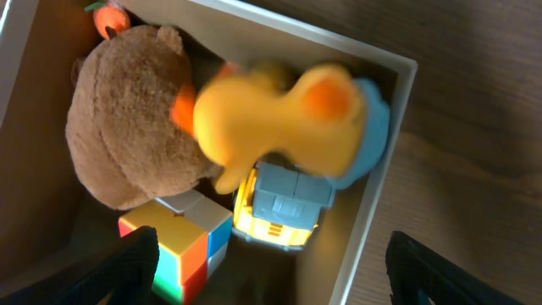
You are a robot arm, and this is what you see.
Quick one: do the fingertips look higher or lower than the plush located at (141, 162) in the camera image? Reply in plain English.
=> In the camera image, the fingertips appear lower than the plush located at (141, 162).
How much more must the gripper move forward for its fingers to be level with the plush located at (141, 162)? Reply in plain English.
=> That'd be 0.057 metres.
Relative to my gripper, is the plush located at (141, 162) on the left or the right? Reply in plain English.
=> Left, that's it.
